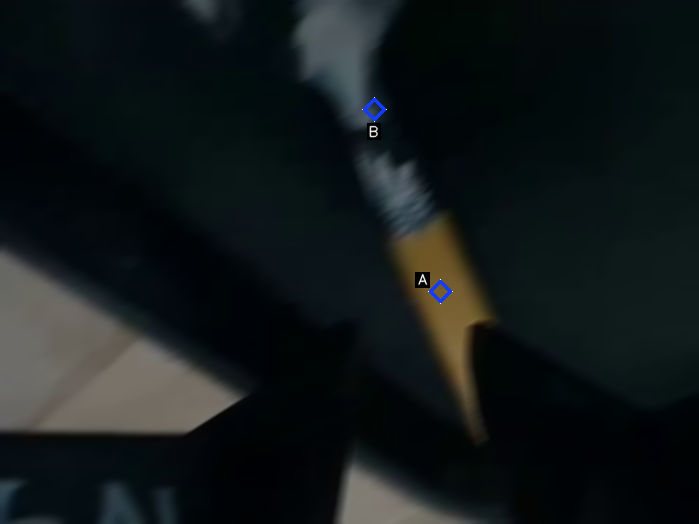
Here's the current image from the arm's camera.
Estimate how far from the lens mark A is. 0.12 m
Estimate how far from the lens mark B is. 0.10 m
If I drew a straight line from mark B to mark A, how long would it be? 0.05 m
